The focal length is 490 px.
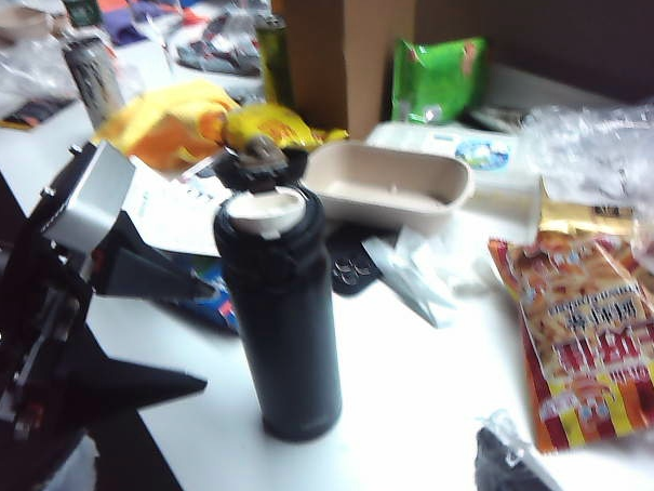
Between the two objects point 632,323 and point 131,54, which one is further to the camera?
point 131,54

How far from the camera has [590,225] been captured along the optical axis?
443mm

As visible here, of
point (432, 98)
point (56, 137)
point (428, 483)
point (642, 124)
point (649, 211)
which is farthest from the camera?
point (56, 137)

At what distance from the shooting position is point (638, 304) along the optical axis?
360 millimetres

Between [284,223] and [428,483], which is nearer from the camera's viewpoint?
[284,223]

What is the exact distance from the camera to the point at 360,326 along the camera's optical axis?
1.498ft

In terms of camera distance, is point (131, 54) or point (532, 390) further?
point (131, 54)

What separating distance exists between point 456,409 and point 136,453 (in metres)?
0.250

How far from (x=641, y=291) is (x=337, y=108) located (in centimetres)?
39.4

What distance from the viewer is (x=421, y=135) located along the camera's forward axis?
0.635m

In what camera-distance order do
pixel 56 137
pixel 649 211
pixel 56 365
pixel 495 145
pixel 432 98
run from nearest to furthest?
pixel 56 365 → pixel 649 211 → pixel 495 145 → pixel 432 98 → pixel 56 137

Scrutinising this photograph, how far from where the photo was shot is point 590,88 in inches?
25.69

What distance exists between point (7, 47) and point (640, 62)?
1.000 metres

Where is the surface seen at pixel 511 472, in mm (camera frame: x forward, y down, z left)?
(82, 37, -30)

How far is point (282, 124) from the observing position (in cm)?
60.2

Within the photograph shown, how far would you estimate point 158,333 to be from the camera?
0.469 metres

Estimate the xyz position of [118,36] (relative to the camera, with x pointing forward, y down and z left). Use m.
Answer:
(1.056, -0.447, 0.446)

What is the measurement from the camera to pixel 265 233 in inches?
9.77

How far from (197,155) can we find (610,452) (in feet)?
1.794

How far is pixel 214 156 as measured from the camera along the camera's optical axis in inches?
25.36

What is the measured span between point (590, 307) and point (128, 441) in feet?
1.213

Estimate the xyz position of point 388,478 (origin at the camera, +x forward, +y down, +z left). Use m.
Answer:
(0.353, 0.166, -0.044)
